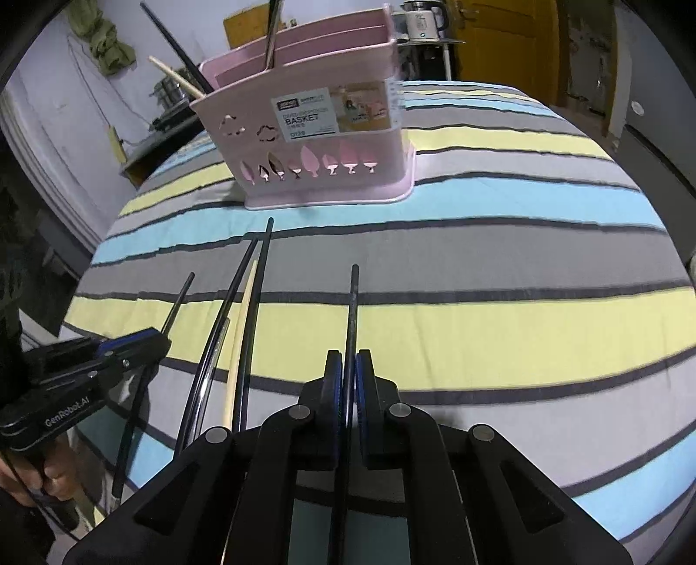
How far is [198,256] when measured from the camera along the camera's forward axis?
19.8 cm

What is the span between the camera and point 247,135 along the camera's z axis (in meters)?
0.155

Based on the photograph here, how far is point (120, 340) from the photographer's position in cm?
13.2

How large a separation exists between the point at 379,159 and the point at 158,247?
0.762 ft

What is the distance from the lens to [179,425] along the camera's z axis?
12.2 cm

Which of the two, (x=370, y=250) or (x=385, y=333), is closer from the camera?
(x=385, y=333)

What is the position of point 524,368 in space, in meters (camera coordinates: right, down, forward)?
(0.083, 0.036, 0.100)

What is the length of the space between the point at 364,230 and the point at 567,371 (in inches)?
5.68

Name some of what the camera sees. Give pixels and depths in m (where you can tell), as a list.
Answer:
- kettle (422, 19)
- pink basket (313, 144): 0.155 m
- striped cloth (478, 321): 0.119 m

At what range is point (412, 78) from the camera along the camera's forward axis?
1181mm

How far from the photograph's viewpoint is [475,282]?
12.9 cm

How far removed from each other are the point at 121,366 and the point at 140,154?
1387 mm

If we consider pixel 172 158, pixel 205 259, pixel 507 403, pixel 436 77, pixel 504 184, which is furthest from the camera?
pixel 436 77

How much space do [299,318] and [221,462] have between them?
95 millimetres

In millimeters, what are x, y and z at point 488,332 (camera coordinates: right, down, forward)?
(68, 19, 115)

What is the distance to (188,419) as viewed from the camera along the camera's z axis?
12.3cm

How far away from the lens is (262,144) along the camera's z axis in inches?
6.31

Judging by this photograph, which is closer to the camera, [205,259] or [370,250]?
[370,250]
